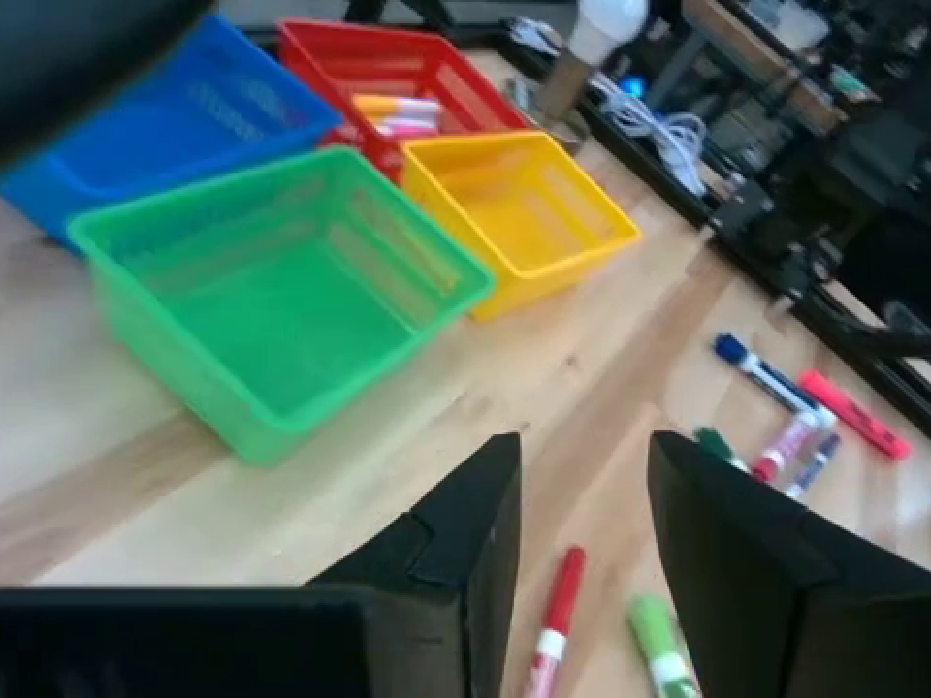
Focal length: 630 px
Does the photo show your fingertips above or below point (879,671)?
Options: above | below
above
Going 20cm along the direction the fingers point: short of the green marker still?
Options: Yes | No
No
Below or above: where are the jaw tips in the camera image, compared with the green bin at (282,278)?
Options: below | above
below
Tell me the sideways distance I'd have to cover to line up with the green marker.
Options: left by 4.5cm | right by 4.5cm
right by 4.5cm
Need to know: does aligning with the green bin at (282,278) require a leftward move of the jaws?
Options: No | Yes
Yes
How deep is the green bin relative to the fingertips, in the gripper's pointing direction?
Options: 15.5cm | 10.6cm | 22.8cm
22.8cm
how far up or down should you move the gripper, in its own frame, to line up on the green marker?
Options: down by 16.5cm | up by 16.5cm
down by 16.5cm
